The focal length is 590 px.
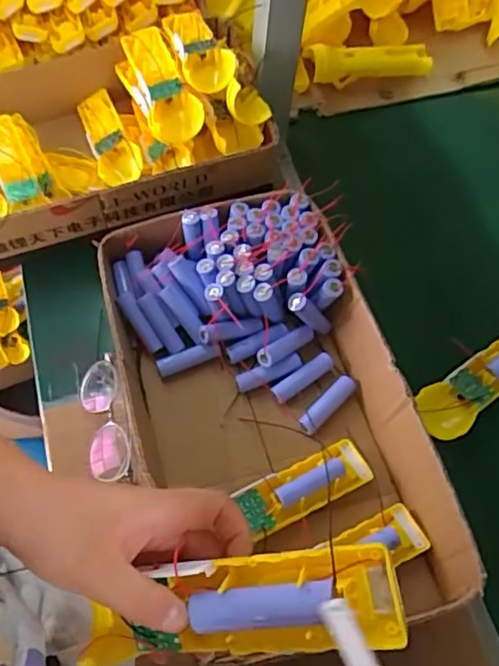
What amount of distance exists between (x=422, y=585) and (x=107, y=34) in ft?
2.27

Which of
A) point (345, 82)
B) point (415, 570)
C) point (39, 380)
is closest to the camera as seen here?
point (415, 570)

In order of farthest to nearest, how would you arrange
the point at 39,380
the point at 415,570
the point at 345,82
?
the point at 345,82
the point at 39,380
the point at 415,570

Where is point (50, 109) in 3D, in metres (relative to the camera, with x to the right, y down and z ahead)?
(-0.247, -0.267, 0.720)

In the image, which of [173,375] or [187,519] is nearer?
[187,519]

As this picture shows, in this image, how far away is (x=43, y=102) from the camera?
2.347 ft

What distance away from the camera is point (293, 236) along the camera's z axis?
23.16 inches

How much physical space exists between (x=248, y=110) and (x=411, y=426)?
0.36 meters

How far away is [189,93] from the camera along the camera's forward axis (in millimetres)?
620

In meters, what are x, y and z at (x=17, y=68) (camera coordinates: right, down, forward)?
(-0.280, -0.308, 0.698)

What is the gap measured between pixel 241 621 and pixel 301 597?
0.099 ft

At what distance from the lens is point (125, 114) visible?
2.434ft

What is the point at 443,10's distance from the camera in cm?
84.3

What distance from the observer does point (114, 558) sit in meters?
0.25

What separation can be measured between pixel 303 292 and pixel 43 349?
0.27m

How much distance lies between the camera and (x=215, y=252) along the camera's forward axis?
580mm

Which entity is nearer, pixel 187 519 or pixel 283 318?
pixel 187 519

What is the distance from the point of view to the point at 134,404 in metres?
0.58

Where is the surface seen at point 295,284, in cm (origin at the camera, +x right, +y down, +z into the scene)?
(3.7, -4.1, 56.4)

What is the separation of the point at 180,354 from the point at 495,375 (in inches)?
11.56

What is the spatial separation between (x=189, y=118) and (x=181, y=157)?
0.05m

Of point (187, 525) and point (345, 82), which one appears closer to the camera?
point (187, 525)

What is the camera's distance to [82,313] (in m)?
0.63
